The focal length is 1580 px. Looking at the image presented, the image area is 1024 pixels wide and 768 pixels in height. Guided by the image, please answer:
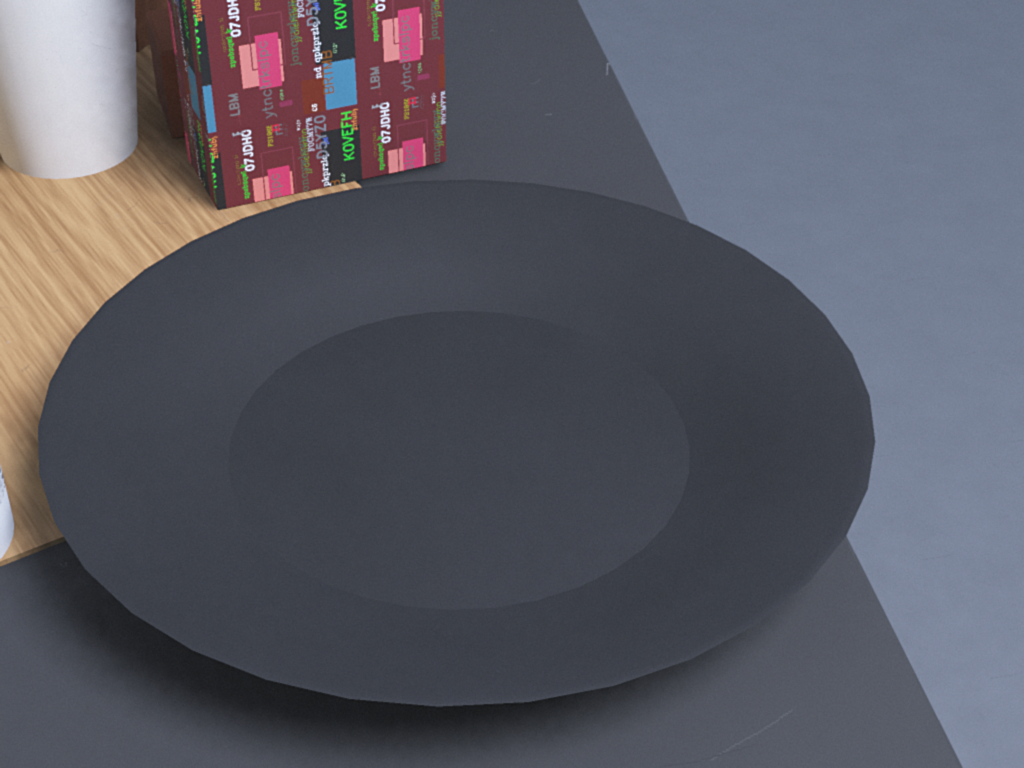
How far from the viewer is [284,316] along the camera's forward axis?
523 millimetres

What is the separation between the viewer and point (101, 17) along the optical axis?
57.4 centimetres

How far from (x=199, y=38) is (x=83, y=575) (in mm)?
204

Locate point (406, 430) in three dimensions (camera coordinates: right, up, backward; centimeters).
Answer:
(-3.2, -1.4, -48.4)

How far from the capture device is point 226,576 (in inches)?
16.73

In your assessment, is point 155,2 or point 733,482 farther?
point 155,2

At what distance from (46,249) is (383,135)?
0.132 metres

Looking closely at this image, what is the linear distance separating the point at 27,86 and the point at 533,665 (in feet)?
1.044

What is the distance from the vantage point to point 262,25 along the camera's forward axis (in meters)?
0.556

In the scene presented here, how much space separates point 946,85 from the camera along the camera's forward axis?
8.673 ft

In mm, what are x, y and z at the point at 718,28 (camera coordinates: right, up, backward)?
(367, 632, -2808)

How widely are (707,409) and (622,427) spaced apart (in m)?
0.027

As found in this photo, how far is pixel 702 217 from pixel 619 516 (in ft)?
6.193

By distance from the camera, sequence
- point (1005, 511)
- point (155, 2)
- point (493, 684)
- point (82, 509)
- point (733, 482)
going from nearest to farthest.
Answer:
point (493, 684), point (82, 509), point (733, 482), point (155, 2), point (1005, 511)

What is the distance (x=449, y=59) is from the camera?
2.287 ft

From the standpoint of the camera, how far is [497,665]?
1.286ft

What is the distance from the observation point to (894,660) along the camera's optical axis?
0.420 meters

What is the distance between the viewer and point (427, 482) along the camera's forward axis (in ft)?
1.527

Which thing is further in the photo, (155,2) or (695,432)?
(155,2)

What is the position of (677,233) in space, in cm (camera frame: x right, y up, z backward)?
(5.7, 5.1, -53.9)

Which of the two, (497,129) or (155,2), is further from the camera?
(155,2)

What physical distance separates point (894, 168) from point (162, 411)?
2092 mm

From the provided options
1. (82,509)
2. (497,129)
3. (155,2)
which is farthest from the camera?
(155,2)
